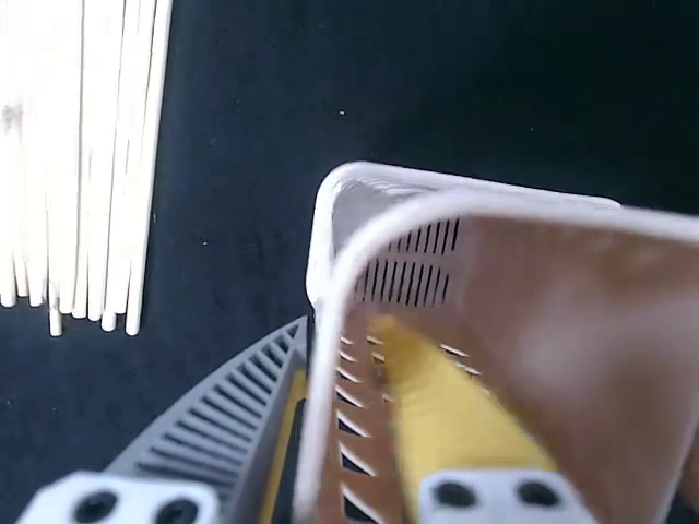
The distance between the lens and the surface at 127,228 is twenty-two centimetres.
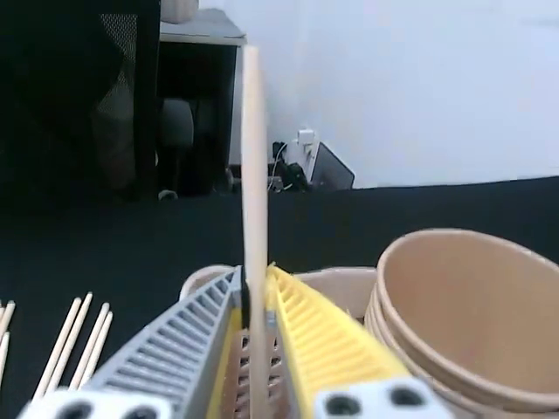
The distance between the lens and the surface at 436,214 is fifty-three centimetres.
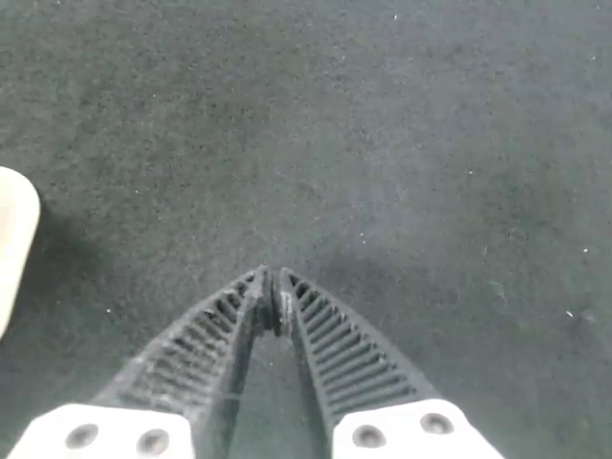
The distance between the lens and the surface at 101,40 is nineteen centimetres.
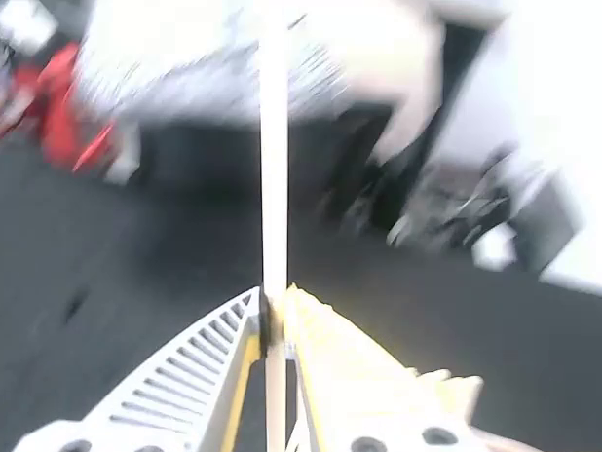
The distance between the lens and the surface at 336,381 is nine centimetres.
